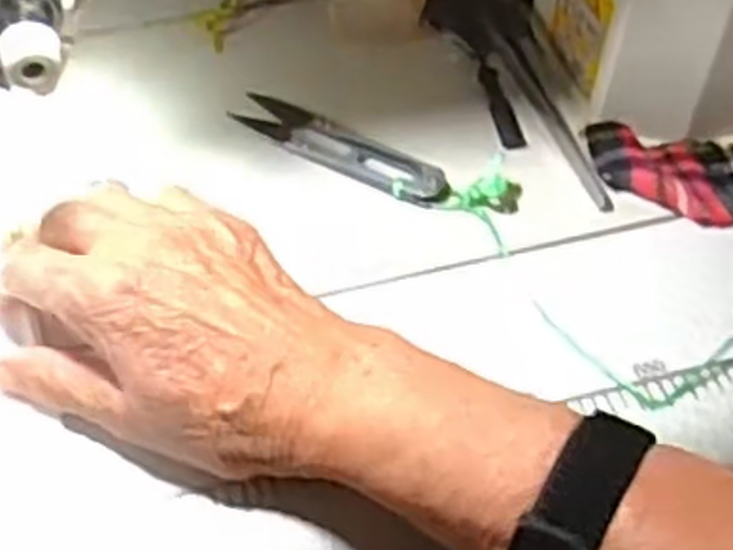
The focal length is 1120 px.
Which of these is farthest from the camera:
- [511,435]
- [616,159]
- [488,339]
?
[616,159]

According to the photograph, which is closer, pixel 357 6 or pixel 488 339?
pixel 488 339

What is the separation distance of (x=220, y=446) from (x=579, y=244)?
17.2 centimetres

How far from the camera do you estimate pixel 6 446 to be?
36.9 cm

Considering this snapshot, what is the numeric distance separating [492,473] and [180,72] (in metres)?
0.247

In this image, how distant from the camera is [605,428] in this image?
0.333m

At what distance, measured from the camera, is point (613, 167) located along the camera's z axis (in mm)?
456

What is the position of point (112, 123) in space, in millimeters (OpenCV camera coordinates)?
(-107, -63, 458)

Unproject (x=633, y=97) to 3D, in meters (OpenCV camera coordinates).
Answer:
(0.107, -0.072, 0.458)

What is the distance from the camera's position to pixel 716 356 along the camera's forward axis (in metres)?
0.400

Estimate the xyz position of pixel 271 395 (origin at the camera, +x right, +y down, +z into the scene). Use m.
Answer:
(-0.030, 0.037, 0.341)

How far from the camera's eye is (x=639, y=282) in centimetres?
42.7

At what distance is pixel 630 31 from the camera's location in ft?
1.431

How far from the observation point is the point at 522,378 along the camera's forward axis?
402 millimetres

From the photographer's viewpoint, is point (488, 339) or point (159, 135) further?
point (159, 135)

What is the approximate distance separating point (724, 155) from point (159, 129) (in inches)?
9.21

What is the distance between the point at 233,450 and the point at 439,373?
2.67 inches

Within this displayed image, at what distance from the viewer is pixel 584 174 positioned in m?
0.458

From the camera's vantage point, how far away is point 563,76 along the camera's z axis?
48.6 cm

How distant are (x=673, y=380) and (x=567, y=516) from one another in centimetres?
10.9

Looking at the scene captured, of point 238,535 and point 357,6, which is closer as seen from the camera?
point 238,535

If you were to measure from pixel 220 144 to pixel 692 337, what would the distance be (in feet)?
0.655

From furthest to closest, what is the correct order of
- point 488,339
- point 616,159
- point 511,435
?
1. point 616,159
2. point 488,339
3. point 511,435
